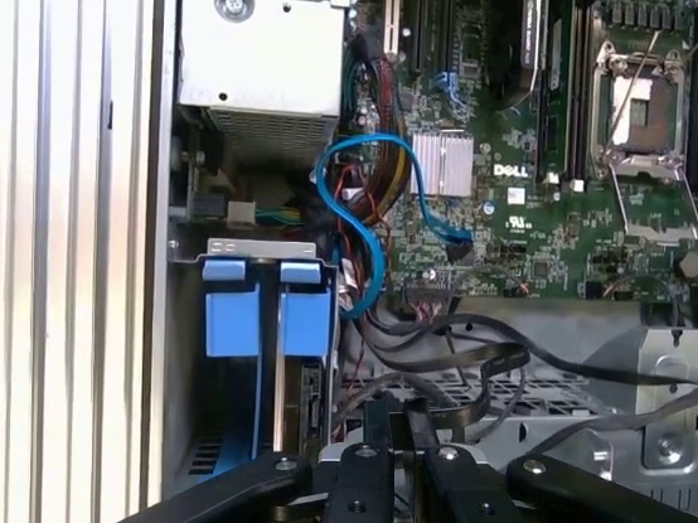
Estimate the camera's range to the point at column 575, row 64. 0.354 metres.
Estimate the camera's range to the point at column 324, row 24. 0.197 metres.
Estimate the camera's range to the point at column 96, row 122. 0.342 metres.
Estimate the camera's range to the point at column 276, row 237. 0.286 metres.
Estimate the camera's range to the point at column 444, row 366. 0.348 metres.
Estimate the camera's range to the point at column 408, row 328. 0.345 metres.
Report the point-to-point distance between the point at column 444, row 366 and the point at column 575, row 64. 0.234 metres.
